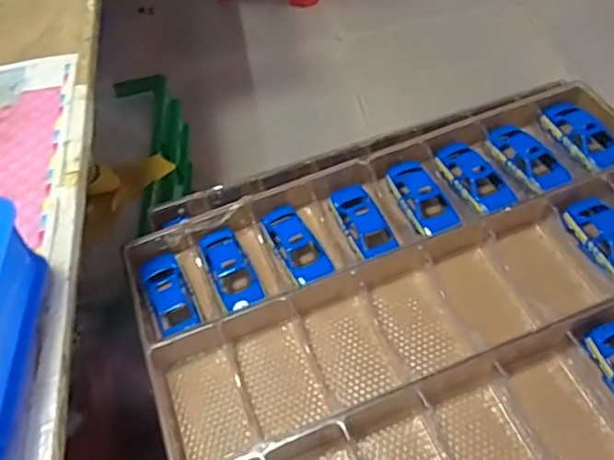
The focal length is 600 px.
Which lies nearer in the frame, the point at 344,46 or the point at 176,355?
the point at 176,355

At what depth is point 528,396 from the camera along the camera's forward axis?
0.609 meters

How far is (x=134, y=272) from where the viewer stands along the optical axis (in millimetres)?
723

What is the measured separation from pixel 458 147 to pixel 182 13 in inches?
63.96

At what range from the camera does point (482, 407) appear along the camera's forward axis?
0.603 metres

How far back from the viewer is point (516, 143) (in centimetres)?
77.0

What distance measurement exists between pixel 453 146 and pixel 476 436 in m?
0.362

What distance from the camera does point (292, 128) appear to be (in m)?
1.645

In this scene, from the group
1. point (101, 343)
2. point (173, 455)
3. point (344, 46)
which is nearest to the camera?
point (173, 455)

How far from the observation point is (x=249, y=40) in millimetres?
1948

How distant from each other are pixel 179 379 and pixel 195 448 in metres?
0.074

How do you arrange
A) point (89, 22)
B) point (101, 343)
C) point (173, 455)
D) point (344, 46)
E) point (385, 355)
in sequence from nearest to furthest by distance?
1. point (173, 455)
2. point (385, 355)
3. point (89, 22)
4. point (101, 343)
5. point (344, 46)

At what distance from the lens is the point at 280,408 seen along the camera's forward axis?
0.631 m

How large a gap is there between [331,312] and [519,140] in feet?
1.098

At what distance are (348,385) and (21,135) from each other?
0.437 meters

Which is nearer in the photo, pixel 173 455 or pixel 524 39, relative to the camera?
pixel 173 455

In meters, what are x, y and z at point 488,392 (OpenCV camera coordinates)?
(0.183, 0.164, 0.605)

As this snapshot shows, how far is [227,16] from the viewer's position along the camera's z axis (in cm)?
206.8

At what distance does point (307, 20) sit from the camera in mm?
1973

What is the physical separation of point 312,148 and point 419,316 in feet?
2.976

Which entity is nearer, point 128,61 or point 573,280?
point 573,280

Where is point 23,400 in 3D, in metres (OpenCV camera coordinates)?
(-0.211, 0.127, 0.446)

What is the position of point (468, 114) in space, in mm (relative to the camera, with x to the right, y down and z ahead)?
(233, -167, 866)
